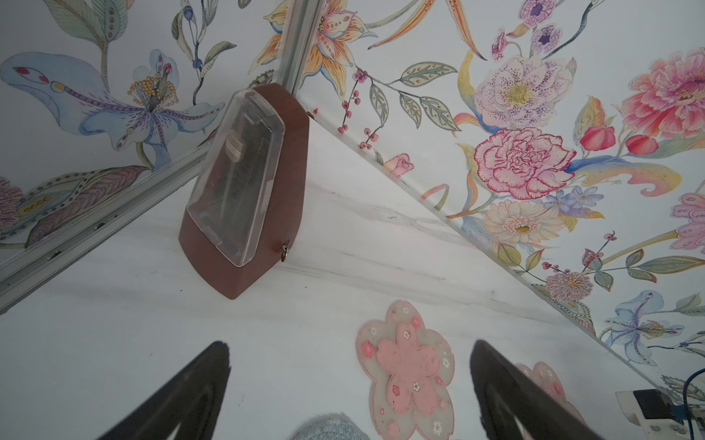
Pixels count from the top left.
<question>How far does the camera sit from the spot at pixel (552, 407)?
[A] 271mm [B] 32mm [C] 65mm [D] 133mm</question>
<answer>C</answer>
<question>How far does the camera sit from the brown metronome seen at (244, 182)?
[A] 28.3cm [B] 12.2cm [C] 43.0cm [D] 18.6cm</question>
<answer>D</answer>
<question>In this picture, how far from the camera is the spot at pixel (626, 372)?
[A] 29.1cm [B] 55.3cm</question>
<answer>B</answer>
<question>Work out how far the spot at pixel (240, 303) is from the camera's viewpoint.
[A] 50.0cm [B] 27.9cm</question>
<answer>B</answer>
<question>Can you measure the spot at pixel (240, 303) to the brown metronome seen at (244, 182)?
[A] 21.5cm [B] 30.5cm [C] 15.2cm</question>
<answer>C</answer>
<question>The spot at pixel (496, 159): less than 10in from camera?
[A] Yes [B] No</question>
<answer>B</answer>
